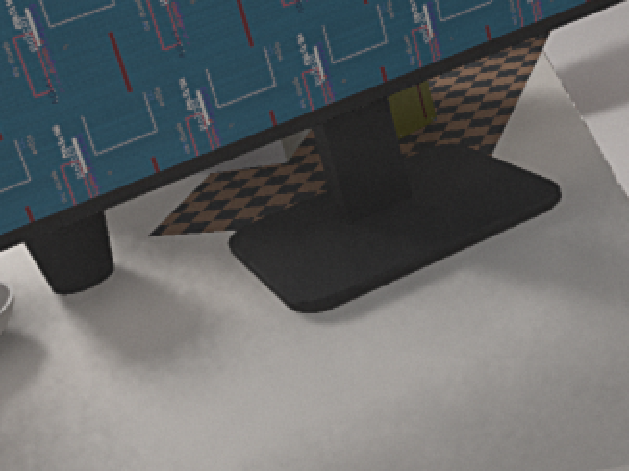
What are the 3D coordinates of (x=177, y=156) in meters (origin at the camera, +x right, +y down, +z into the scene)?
(-0.094, -0.054, 0.696)

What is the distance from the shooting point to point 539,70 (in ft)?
3.33

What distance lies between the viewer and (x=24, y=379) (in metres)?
0.71

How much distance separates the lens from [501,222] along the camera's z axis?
2.366 ft

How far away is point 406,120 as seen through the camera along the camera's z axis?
3.085 feet

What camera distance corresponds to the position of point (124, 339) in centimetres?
72.7

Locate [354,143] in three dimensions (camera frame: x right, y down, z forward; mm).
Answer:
(30, -69, 759)

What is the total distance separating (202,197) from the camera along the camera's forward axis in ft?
3.08

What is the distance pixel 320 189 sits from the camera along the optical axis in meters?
0.88

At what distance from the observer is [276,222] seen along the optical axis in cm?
81.8

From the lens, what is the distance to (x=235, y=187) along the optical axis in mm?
940
